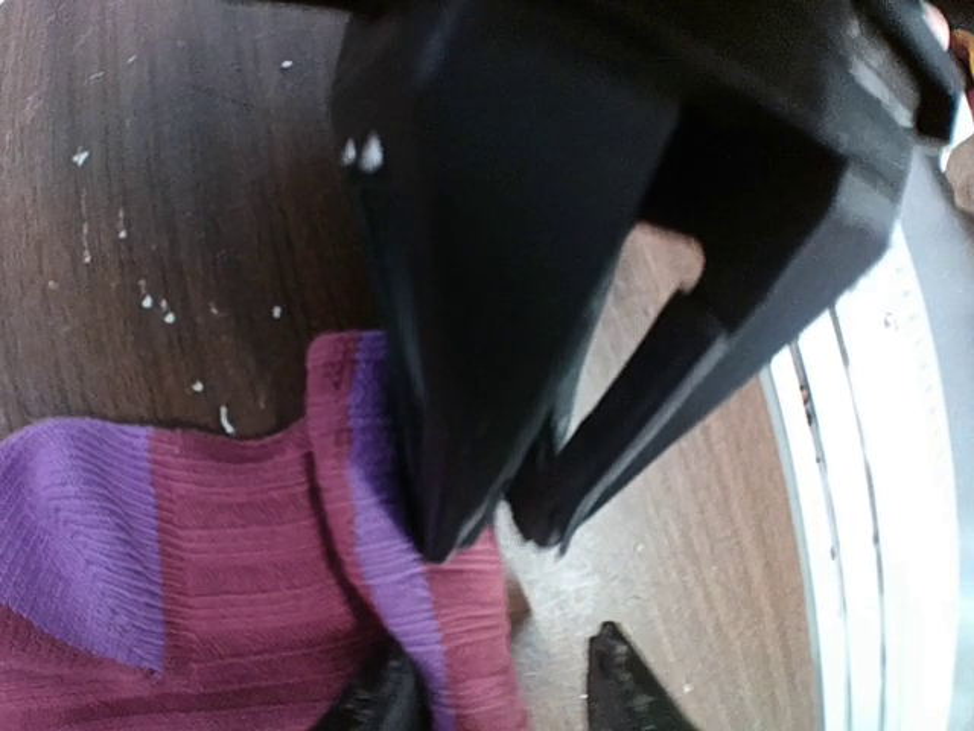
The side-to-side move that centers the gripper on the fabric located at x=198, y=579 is 5.4 centimetres to the left.
